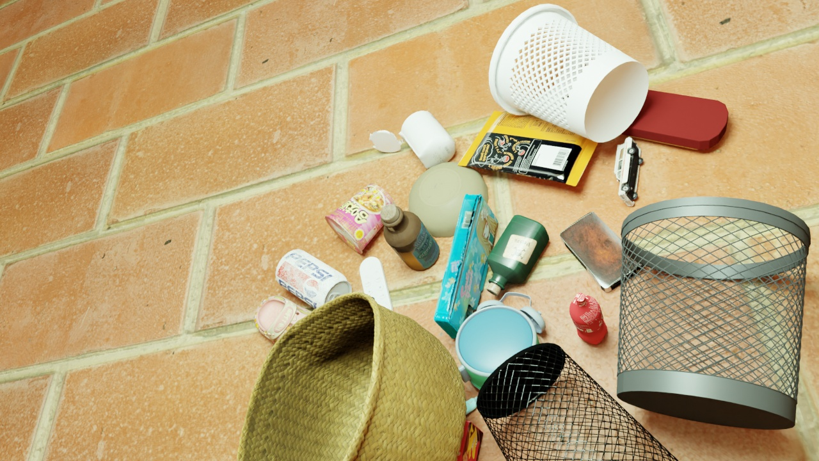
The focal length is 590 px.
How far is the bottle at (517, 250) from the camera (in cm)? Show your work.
Edges: (535, 220), (491, 293)
True size ≈ 13.7 cm
Apparent size = √((535 - 491)² + (293 - 220)²) = 85 px
Depth = focal length · true size / apparent size = 590 · 13.7 / 85 = 95.1 cm
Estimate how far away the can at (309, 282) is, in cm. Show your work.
Edges: (286, 252), (349, 293)
True size ≈ 13.5 cm
Apparent size = √((349 - 286)² + (293 - 252)²) = 75 px
Depth = focal length · true size / apparent size = 590 · 13.5 / 75 = 106.2 cm
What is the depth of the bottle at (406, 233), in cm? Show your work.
Edges: (383, 207), (433, 264)
True size ≈ 12.8 cm
Apparent size = √((433 - 383)² + (264 - 207)²) = 76 px
Depth = focal length · true size / apparent size = 590 · 12.8 / 76 = 99.4 cm
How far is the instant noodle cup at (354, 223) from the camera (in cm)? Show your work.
Edges: (341, 238), (388, 194)
True size ≈ 12.1 cm
Apparent size = √((388 - 341)² + (238 - 194)²) = 64 px
Depth = focal length · true size / apparent size = 590 · 12.1 / 64 = 111.5 cm
